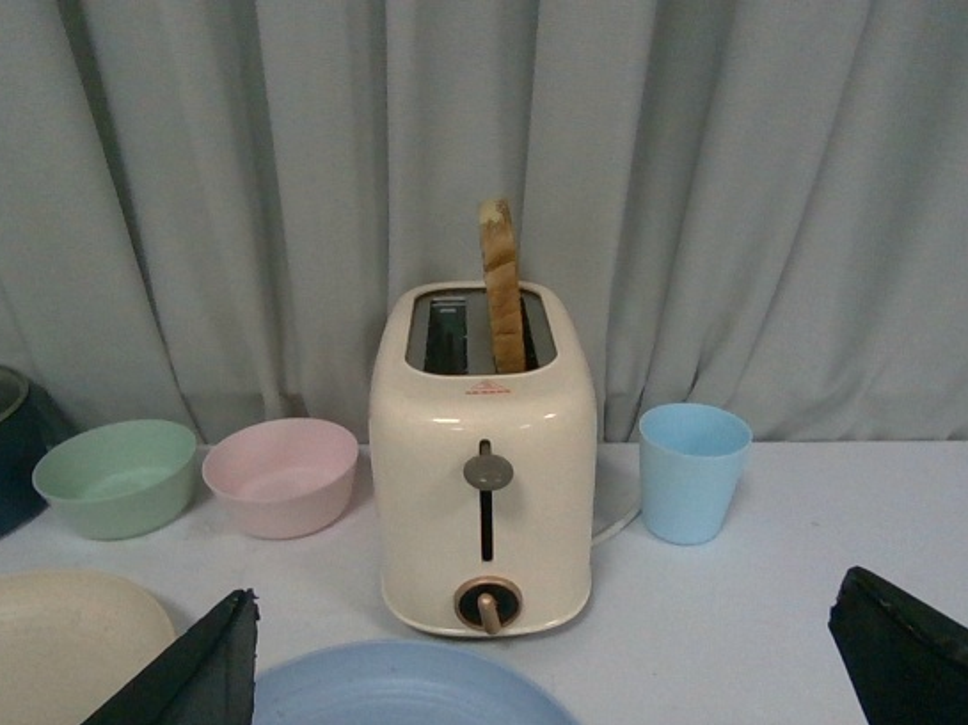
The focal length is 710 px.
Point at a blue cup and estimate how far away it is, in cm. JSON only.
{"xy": [684, 462], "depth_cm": 46.4}
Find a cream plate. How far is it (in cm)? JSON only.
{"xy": [2, 661], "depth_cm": 41.9}
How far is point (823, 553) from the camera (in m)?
0.497
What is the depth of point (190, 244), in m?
0.524
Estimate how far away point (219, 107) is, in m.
0.459
